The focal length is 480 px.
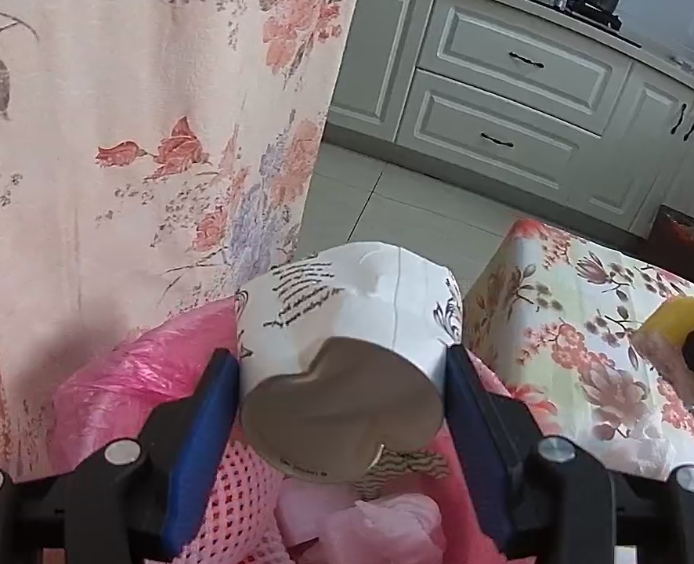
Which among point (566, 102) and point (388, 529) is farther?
point (566, 102)

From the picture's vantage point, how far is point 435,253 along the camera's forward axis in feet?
5.035

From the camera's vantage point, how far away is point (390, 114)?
175.3 centimetres

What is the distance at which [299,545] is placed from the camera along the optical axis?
1.078 feet

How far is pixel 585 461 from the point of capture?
0.244 ft

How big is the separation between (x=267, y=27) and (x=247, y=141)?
0.353ft

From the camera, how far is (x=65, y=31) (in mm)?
175

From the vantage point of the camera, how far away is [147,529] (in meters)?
0.065

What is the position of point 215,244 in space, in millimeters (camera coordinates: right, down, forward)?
(-115, -31, 409)

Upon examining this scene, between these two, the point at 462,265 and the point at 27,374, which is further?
the point at 462,265

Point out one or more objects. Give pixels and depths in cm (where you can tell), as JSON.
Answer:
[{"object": "curtain", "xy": [30, 39], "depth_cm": 15.7}, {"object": "foam net sleeve", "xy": [237, 517]}, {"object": "crumpled paper cup", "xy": [343, 337], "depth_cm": 10.7}]

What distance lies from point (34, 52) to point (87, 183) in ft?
0.295

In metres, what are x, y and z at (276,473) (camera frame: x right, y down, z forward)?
(-0.047, 0.131, 0.309)

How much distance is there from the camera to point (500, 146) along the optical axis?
170.3 cm

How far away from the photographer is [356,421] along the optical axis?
0.116 m

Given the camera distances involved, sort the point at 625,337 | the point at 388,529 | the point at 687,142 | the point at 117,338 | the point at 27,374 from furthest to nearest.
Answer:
the point at 687,142, the point at 625,337, the point at 117,338, the point at 388,529, the point at 27,374

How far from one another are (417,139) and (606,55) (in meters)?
0.798
